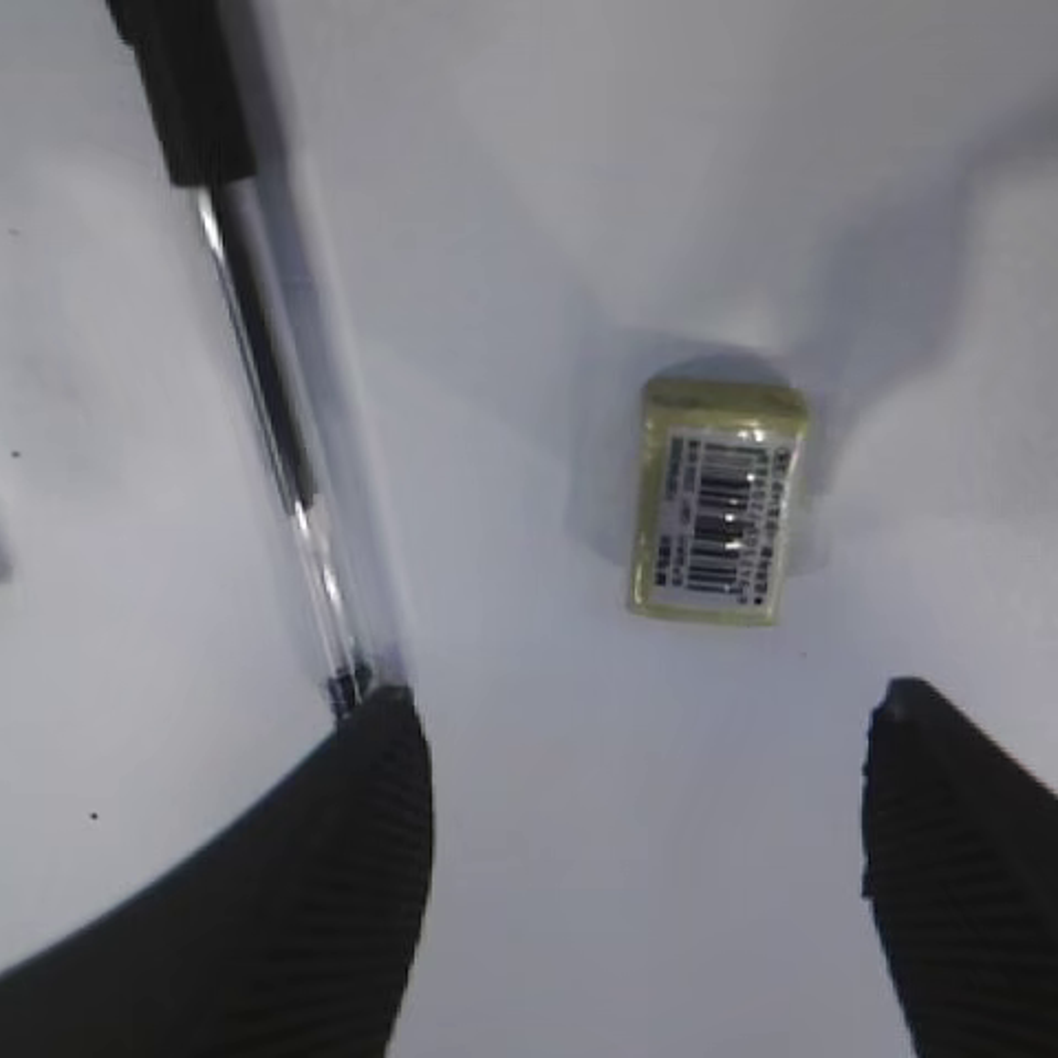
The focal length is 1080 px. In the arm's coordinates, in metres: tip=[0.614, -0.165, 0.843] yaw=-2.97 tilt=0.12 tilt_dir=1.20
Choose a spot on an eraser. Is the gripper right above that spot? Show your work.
Eraser: at (717, 525)
Spot straight below the gripper: (652, 553)
Error right in the picture ~ 0.009 m
Error up in the picture ~ 0.005 m
Picture right, in the arm's axes = (cos(yaw), sin(yaw)) = (cos(-2.97), sin(-2.97)) = (-0.985, -0.171)
Picture up, in the arm's axes = (-sin(yaw), cos(yaw)) = (0.171, -0.985)
Move = error right * picture right + error up * picture up = 0.009 * (-0.985, -0.171) + 0.005 * (0.171, -0.985) = (-0.008, -0.006) m
Goal = tip + move = (0.614, -0.165) + (-0.008, -0.006) = (0.606, -0.171) m
Distance to move = sqrt((-0.008)**2 + (-0.006)**2) = 0.010 m
Lined up (within 0.02 m)? 0.010 < 0.02, so yes
